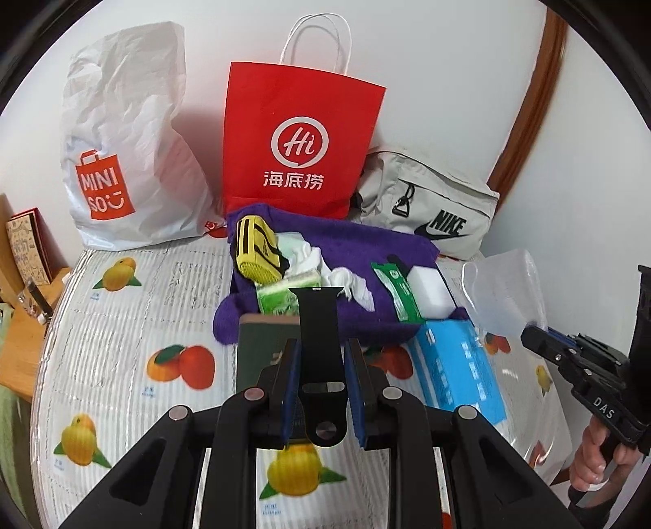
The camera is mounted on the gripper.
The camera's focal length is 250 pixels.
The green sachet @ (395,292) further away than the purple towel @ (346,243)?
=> no
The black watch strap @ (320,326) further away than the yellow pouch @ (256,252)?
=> no
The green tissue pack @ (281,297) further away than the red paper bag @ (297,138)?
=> no
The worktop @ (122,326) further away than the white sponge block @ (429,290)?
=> no
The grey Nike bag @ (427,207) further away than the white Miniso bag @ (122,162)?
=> yes
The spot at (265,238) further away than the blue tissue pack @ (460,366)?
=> yes
